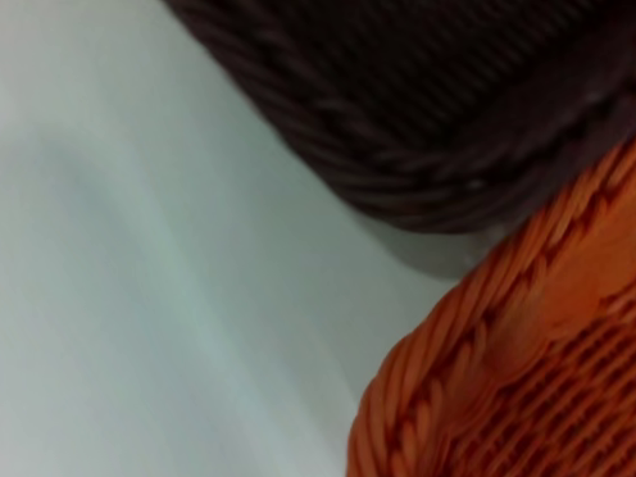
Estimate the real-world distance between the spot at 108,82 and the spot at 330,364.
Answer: The distance separating the spot at 108,82 and the spot at 330,364 is roughly 12.0 cm.
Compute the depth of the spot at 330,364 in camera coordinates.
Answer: The spot at 330,364 appears at a camera distance of 25.0 cm.
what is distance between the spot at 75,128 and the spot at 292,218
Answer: The straight-line distance between the spot at 75,128 and the spot at 292,218 is 7.8 cm.
